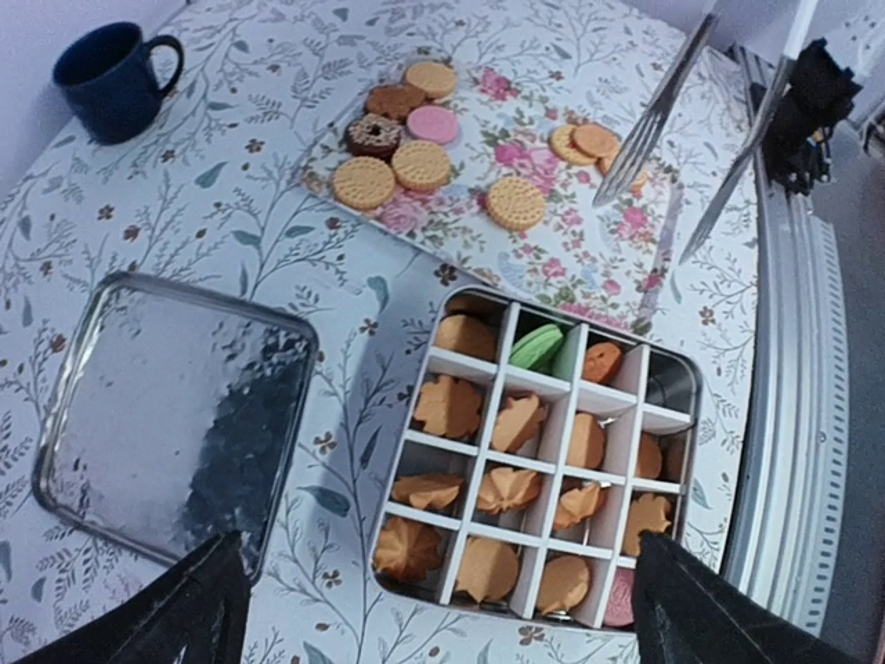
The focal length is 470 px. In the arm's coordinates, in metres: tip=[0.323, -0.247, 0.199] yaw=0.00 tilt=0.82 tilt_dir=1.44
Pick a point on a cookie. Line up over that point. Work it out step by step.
Cookie: at (364, 183)
Going straight down, the gripper lands at: (398, 522)
Gap right in the picture ≈ -0.032 m
Gap up in the picture ≈ 0.239 m
Picture right, in the arm's axes = (cos(yaw), sin(yaw)) = (cos(0.00), sin(0.00)) = (1.000, 0.000)
Picture up, in the arm's axes = (-sin(yaw), cos(yaw)) = (0.000, 1.000)
Move = gap right × picture right + gap up × picture up = -0.032 × (1.000, 0.000) + 0.239 × (0.000, 1.000) = (-0.032, 0.239) m
New position = tip + move = (0.323, -0.247) + (-0.032, 0.239) = (0.291, -0.008) m
Distance to move = √((-0.032)² + 0.239²) = 0.241 m
Already lined up (within 0.02 m)? 0.241 ≥ 0.02, so no
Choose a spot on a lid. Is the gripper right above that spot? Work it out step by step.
Lid: at (170, 429)
Going straight down, the gripper lands at: (398, 522)
Gap right in the picture ≈ -0.153 m
Gap up in the picture ≈ 0.049 m
Picture right, in the arm's axes = (cos(yaw), sin(yaw)) = (cos(0.00), sin(0.00)) = (1.000, 0.000)
Picture up, in the arm's axes = (-sin(yaw), cos(yaw)) = (0.000, 1.000)
Move = gap right × picture right + gap up × picture up = -0.153 × (1.000, 0.000) + 0.049 × (0.000, 1.000) = (-0.153, 0.049) m
New position = tip + move = (0.323, -0.247) + (-0.153, 0.049) = (0.170, -0.198) m
Distance to move = √((-0.153)² + 0.049²) = 0.161 m
Lined up (within 0.02 m)? 0.161 ≥ 0.02, so no
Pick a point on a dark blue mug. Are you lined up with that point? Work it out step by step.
Dark blue mug: at (105, 79)
Going straight down, the gripper lands at: (398, 522)
Gap right in the picture ≈ -0.254 m
Gap up in the picture ≈ 0.299 m
Picture right, in the arm's axes = (cos(yaw), sin(yaw)) = (cos(0.00), sin(0.00)) = (1.000, 0.000)
Picture up, in the arm's axes = (-sin(yaw), cos(yaw)) = (0.000, 1.000)
Move = gap right × picture right + gap up × picture up = -0.254 × (1.000, 0.000) + 0.299 × (0.000, 1.000) = (-0.254, 0.299) m
New position = tip + move = (0.323, -0.247) + (-0.254, 0.299) = (0.069, 0.052) m
Distance to move = √((-0.254)² + 0.299²) = 0.392 m
Lined up (within 0.02 m)? 0.392 ≥ 0.02, so no
